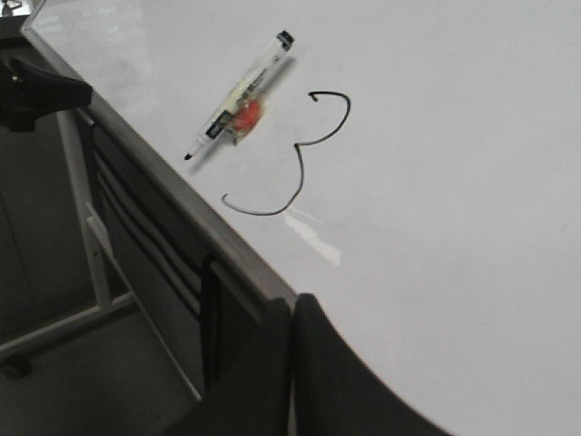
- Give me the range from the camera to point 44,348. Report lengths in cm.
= 129.0
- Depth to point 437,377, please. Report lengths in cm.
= 25.0
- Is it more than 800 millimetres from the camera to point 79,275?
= Yes
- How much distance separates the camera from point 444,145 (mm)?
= 290
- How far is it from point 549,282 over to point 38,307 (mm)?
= 1353
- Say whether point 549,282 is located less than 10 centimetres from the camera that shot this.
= No
